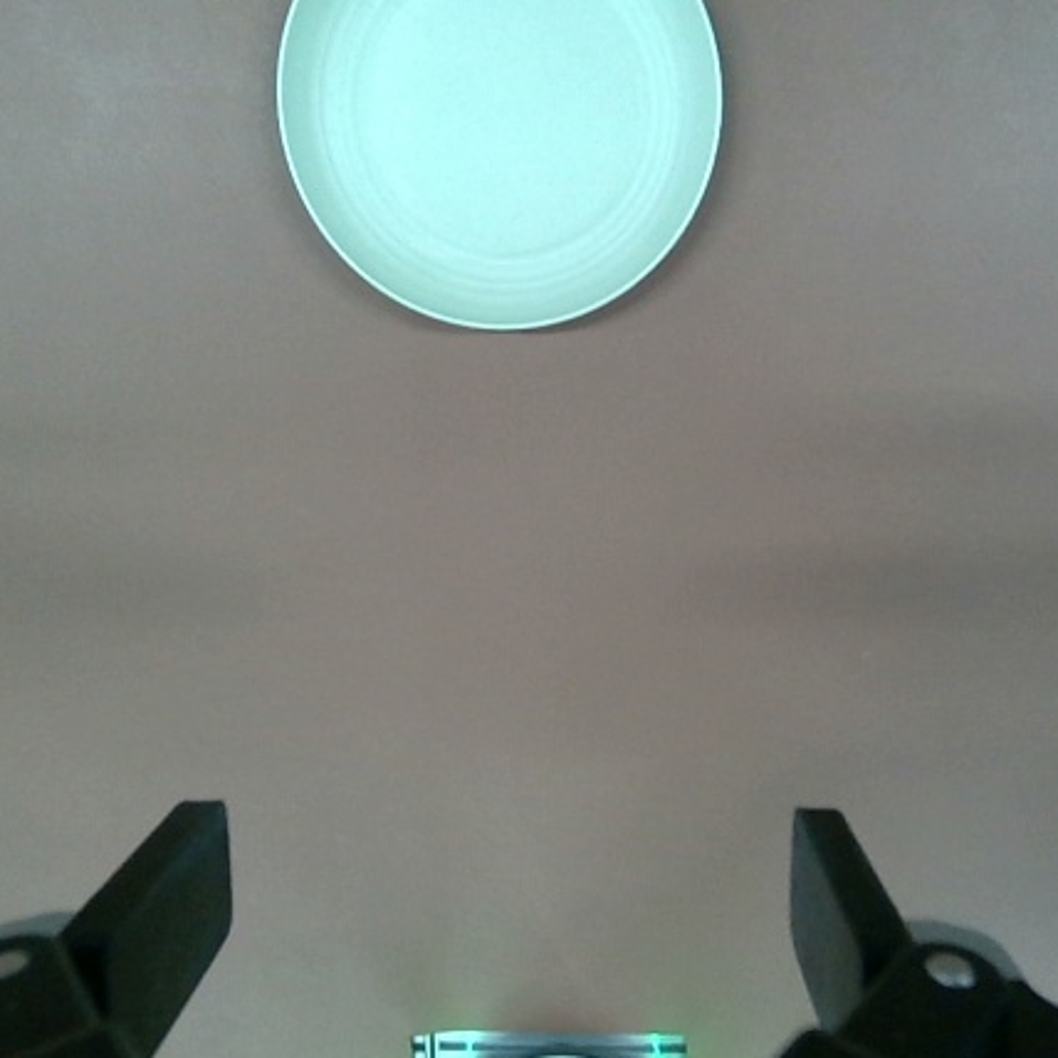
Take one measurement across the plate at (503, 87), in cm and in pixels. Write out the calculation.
Actual span: about 22.9 cm
Edges: (280, 106), (720, 106)
Span in pixels = 720 - 280 = 440 px
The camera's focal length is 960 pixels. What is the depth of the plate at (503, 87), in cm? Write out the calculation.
Depth = focal length * actual span / span in pixels = 960 * 22.9 / 440 = 50.0 cm
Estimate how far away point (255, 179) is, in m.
0.519
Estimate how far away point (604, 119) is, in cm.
50.7
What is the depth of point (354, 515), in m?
0.568
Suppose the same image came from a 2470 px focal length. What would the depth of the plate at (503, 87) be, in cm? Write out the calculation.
Depth = focal length * actual span / span in pixels = 2470 * 22.9 / 440 = 128.6 cm
